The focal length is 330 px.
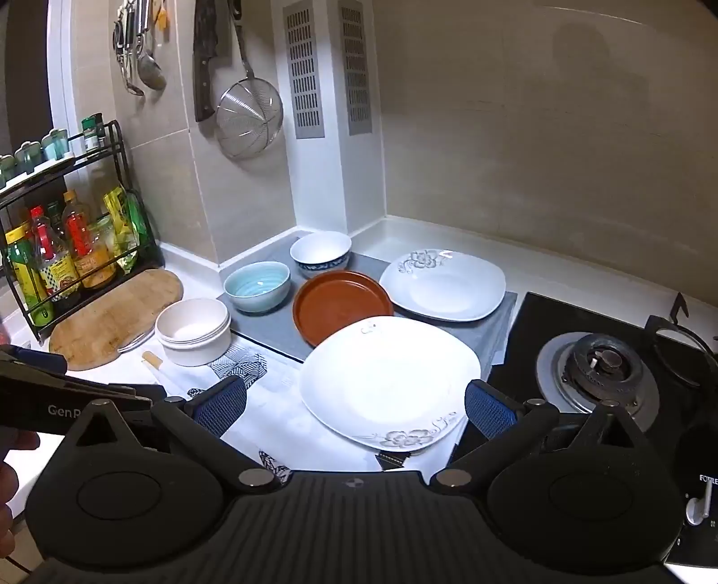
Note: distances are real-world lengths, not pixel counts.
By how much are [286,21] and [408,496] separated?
0.840 meters

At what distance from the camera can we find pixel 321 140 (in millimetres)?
671

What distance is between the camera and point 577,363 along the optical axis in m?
0.395

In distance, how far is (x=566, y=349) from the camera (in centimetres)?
46.0

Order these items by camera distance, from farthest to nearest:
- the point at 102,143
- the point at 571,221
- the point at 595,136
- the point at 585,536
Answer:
1. the point at 102,143
2. the point at 571,221
3. the point at 595,136
4. the point at 585,536

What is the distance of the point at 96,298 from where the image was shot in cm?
70.3

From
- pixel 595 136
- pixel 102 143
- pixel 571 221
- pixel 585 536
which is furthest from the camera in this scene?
pixel 102 143

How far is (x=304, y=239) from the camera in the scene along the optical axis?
74.3 centimetres

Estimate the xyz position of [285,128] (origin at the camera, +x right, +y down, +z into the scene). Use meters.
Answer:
(-0.153, -0.414, 0.703)

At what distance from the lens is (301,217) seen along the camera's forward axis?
81.6cm

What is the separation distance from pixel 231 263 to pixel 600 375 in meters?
0.725

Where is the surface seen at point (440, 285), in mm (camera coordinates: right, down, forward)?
(171, -39, 627)

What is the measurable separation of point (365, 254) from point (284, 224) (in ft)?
0.695

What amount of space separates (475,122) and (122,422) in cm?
74.6

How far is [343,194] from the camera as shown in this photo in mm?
713

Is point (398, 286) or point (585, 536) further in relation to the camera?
point (398, 286)

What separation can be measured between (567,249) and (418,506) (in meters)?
0.733

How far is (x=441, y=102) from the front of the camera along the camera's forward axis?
61.8cm

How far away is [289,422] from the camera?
0.404 m

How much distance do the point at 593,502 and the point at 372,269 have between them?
68.8cm

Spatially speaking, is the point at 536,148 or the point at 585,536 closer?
the point at 585,536

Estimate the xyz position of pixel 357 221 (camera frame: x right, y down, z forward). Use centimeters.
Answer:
(1.6, -19.7, 77.5)
